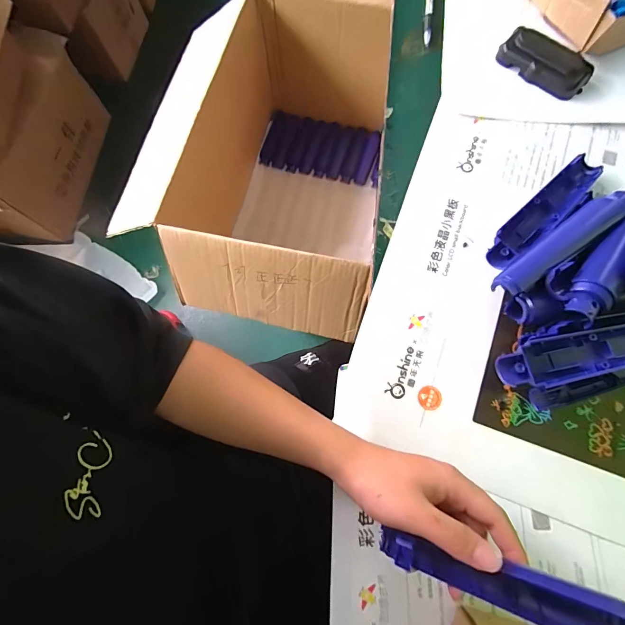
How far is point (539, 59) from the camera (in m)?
0.411
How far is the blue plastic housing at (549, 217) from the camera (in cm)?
37.8
